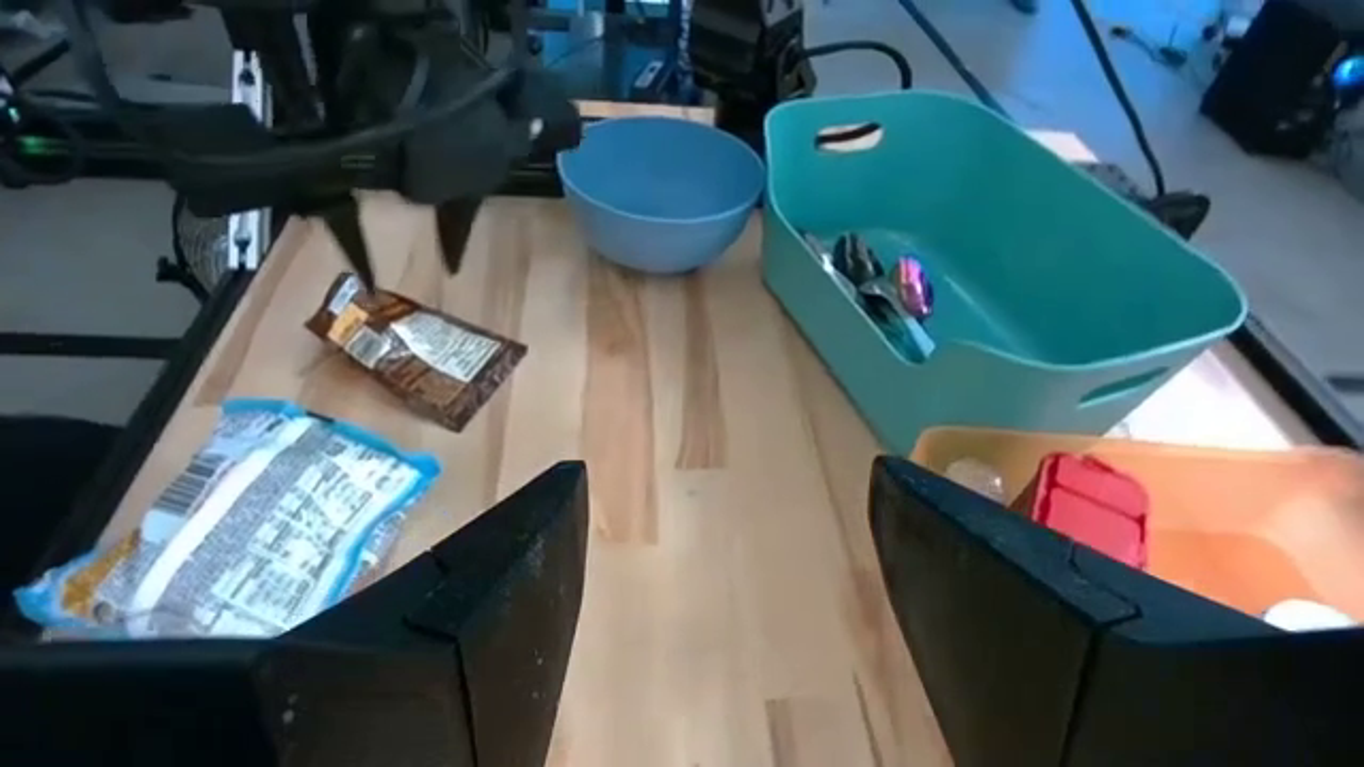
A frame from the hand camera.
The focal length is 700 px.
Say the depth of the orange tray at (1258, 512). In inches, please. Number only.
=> 15.4
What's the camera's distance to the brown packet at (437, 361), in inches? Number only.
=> 17.0
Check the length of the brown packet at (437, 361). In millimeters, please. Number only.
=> 123
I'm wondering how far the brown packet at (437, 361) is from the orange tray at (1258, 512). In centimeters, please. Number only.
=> 49.0
